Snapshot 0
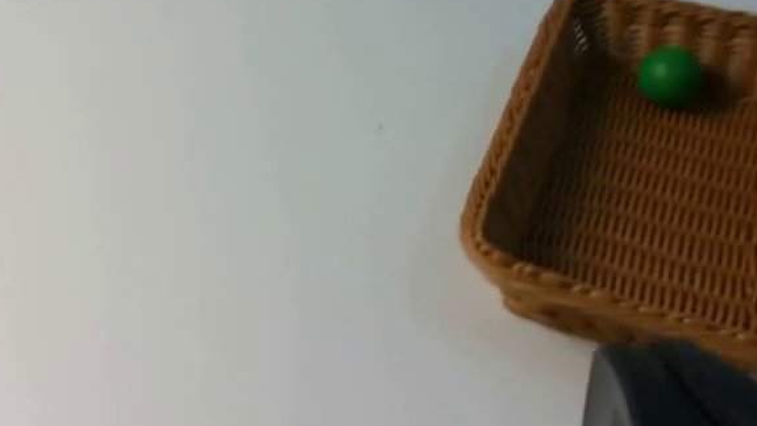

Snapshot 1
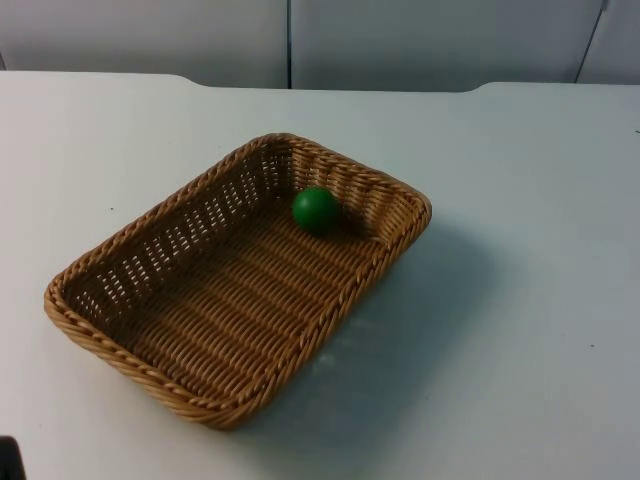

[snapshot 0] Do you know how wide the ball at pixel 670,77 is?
approximately 48 mm
